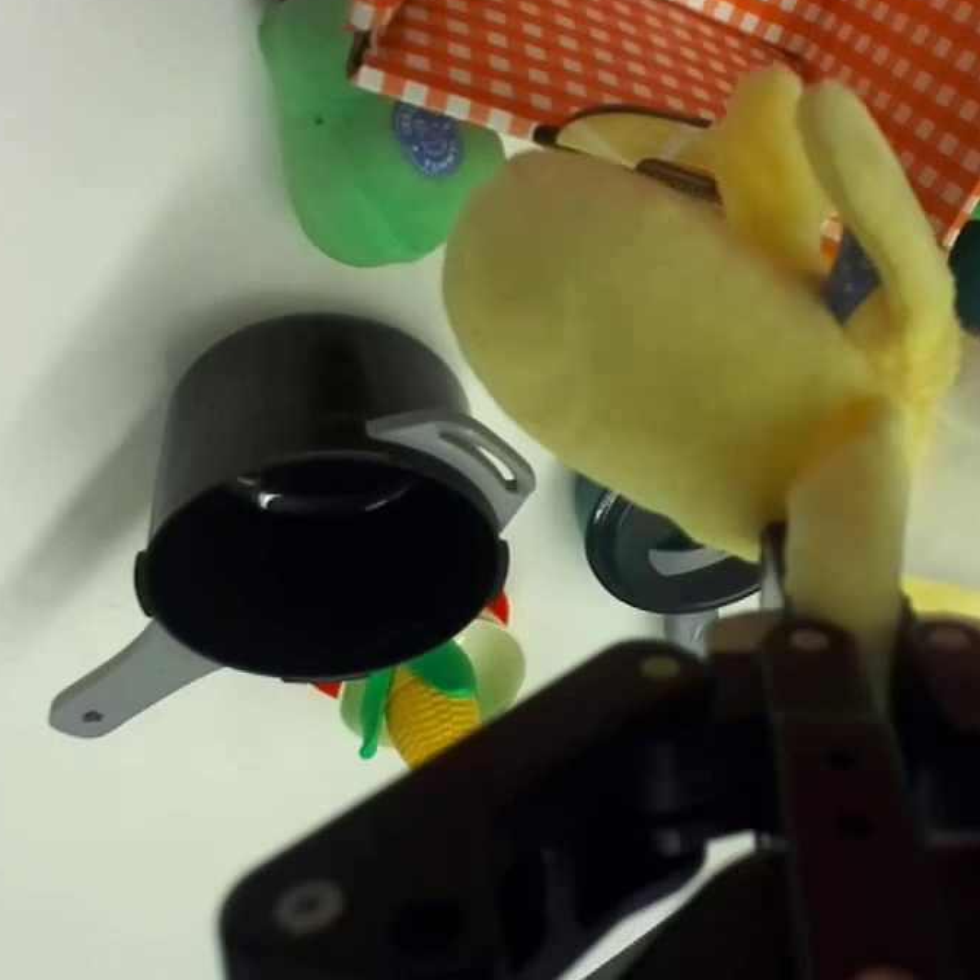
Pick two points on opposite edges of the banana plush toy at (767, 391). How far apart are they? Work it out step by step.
Actual span ≈ 5.9 cm
Endpoints: (640, 504), (935, 244)
Apparent span = √((935 - 640)² + (504 - 244)²) = 393 px
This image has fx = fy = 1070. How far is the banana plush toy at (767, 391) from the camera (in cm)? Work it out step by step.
Distance = focal length × actual span / apparent span = 1070 × 5.9 / 393 = 16.1 cm
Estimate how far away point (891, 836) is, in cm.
8.8
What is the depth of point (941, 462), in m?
0.166
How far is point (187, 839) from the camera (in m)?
0.558
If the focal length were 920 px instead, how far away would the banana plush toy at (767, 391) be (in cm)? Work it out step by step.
Distance = focal length × actual span / apparent span = 920 × 5.9 / 393 = 13.8 cm
